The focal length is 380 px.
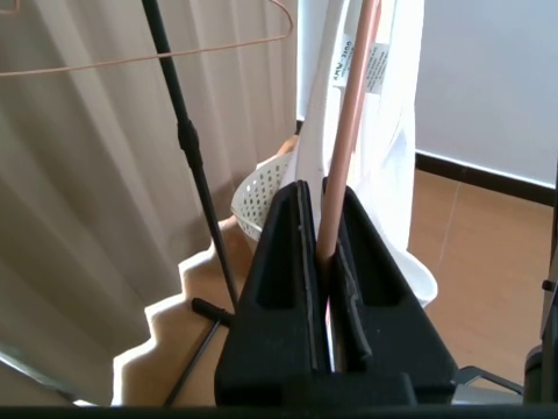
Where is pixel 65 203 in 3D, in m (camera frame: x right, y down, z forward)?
(-0.455, -0.014, 0.814)

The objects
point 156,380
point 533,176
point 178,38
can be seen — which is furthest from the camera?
point 533,176

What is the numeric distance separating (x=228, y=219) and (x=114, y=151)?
27.96 inches

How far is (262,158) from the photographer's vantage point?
1.678 metres

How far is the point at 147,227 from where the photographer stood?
41.13 inches

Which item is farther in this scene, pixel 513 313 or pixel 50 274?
pixel 513 313

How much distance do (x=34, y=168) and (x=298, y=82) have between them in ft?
4.039

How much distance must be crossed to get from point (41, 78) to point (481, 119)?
1.431 metres

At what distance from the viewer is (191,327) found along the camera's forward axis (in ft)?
4.170

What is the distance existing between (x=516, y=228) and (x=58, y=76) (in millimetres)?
1552

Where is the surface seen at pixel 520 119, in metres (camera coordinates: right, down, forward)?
(0.890, -0.333, 1.386)

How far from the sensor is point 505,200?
1.549m

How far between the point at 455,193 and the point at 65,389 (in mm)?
1519

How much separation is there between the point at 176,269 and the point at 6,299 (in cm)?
58.3

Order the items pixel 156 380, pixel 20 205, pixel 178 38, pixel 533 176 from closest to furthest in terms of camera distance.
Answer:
pixel 20 205 → pixel 178 38 → pixel 156 380 → pixel 533 176

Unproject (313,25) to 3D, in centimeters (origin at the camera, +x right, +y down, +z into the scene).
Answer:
(13.2, -72.0, 148.1)

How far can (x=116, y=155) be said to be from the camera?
0.867 meters

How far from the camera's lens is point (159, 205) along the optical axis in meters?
1.116

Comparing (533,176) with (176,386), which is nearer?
(176,386)

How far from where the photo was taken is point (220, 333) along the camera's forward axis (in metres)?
1.244

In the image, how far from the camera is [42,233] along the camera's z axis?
778 mm

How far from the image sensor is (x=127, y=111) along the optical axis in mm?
873

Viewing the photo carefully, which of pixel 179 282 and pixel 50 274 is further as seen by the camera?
pixel 179 282
